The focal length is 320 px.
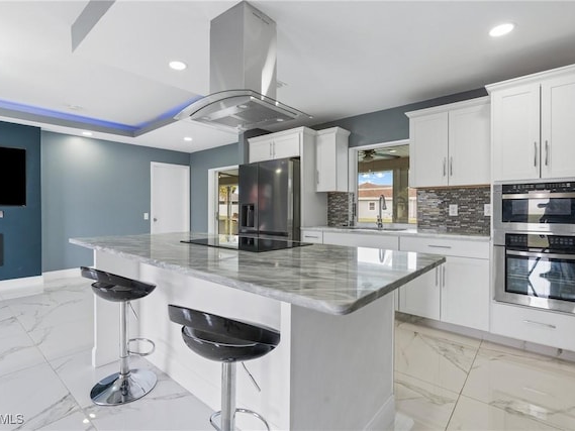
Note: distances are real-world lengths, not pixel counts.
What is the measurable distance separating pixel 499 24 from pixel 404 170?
1853mm

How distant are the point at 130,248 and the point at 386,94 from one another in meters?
2.97

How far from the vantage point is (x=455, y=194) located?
3465 mm

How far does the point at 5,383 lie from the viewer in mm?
1973

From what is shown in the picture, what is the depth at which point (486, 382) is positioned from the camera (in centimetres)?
217

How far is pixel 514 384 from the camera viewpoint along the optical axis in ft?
7.03

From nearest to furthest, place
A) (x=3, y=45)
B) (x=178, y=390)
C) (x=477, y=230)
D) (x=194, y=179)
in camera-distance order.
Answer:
(x=178, y=390), (x=3, y=45), (x=477, y=230), (x=194, y=179)

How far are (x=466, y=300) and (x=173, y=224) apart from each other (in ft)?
16.8

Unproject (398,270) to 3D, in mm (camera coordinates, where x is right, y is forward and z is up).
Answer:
(438, 1272, -216)

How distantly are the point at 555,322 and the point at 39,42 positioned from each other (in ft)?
14.9

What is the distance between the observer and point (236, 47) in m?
1.89

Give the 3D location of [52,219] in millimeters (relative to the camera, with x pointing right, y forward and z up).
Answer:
(-3586, 4698, -60)

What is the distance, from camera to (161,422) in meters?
1.66

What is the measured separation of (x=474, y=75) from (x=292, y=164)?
6.71 feet

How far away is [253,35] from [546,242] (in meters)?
2.62

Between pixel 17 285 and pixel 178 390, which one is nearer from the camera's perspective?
pixel 178 390

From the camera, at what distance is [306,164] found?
408cm

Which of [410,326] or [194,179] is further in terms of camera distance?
[194,179]

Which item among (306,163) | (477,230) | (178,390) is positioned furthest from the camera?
(306,163)

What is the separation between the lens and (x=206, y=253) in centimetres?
166

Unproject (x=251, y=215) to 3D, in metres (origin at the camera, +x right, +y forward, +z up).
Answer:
(-0.50, 4.31, 0.00)

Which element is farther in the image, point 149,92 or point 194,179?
point 194,179

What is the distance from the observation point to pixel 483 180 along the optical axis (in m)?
3.03
